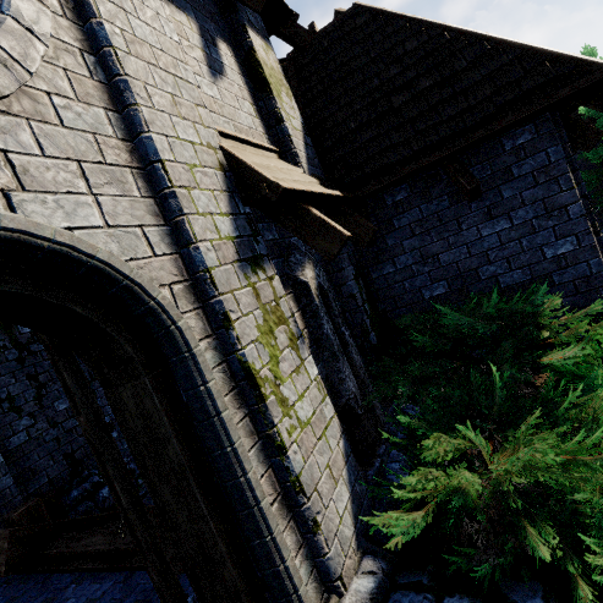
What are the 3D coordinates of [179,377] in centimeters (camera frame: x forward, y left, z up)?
(206, 67, -41)

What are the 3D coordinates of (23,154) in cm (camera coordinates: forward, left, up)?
(171, 126, 67)

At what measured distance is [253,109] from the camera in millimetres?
4833

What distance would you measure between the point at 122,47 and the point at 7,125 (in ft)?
3.84

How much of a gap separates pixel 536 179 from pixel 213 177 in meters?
4.34

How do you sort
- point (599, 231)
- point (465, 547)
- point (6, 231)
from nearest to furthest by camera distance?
point (6, 231) < point (465, 547) < point (599, 231)

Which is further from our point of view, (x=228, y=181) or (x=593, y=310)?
(x=593, y=310)

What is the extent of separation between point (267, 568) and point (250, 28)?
5.84 metres

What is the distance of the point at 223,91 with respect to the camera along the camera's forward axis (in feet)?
13.8

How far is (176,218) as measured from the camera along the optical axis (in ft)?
7.98

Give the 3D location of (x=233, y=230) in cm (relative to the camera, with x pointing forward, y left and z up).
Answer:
(293, 52, 53)

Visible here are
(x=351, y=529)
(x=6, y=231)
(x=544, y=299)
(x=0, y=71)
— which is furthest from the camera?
(x=544, y=299)

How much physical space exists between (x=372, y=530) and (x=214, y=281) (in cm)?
210

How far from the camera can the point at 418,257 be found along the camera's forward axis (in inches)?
232

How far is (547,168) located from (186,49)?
4.47 metres

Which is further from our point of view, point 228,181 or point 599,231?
point 599,231

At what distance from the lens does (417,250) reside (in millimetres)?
5887

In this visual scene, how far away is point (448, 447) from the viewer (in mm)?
2978

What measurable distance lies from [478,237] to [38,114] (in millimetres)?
5262

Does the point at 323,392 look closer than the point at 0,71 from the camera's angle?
No

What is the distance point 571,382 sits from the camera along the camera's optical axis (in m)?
3.91

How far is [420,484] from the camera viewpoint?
8.97 ft

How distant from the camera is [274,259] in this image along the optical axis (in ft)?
12.8
